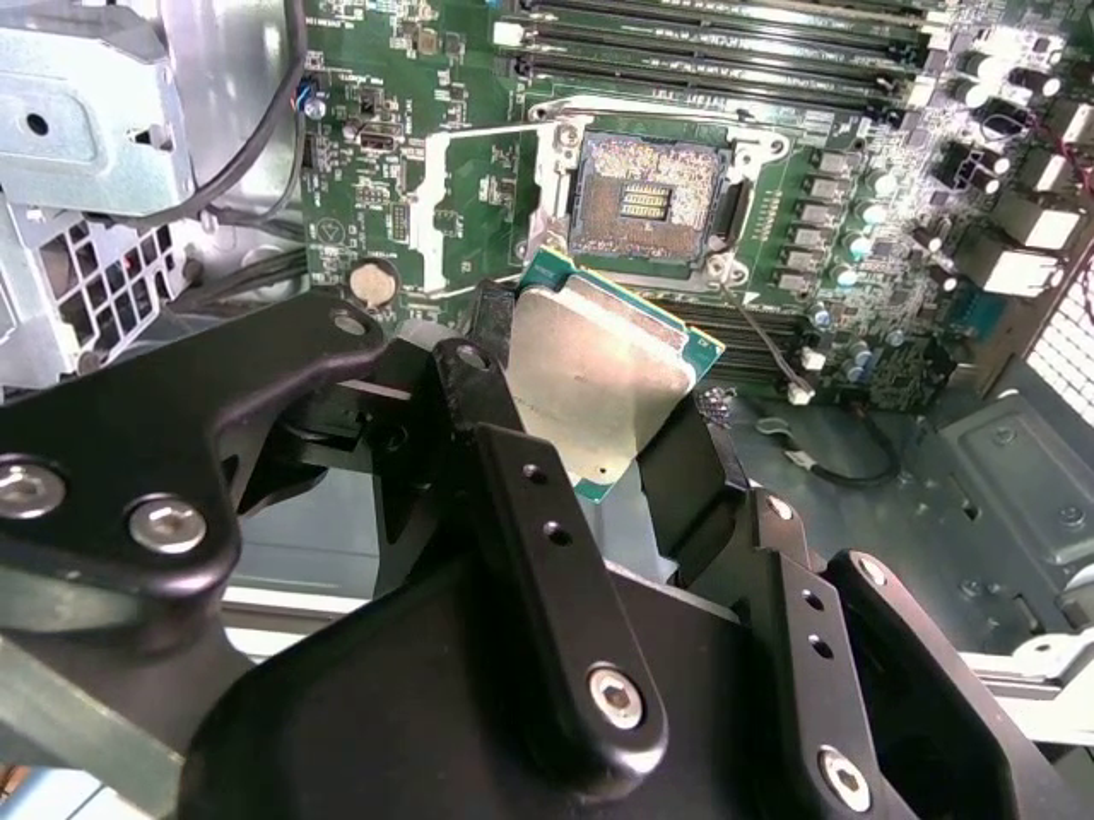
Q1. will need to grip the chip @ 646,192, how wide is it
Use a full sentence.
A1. The span of the chip @ 646,192 from edge to edge is 5.7 cm.

